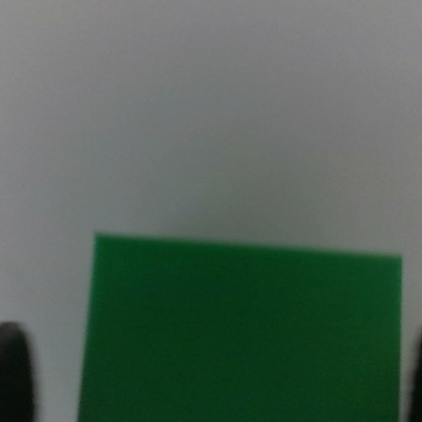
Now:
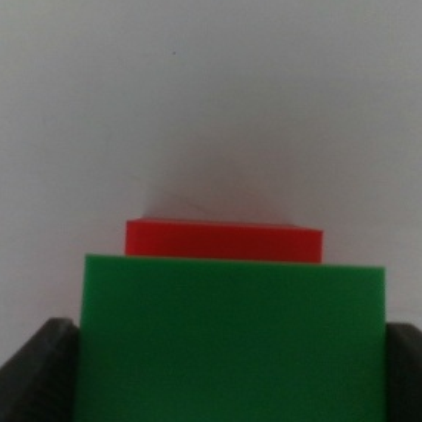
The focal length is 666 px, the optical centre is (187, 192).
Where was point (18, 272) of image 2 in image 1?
out of view
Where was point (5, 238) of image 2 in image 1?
out of view
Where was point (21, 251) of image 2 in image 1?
out of view
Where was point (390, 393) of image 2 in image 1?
on the gripper
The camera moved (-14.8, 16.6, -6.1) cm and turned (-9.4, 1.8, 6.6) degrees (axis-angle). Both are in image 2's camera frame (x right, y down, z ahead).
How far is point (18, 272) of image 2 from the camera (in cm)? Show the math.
In image 1: out of view, so can't triangulate
Depth ≈ 22.3 cm
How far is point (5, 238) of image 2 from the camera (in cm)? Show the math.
In image 1: out of view, so can't triangulate
Depth ≈ 22.3 cm
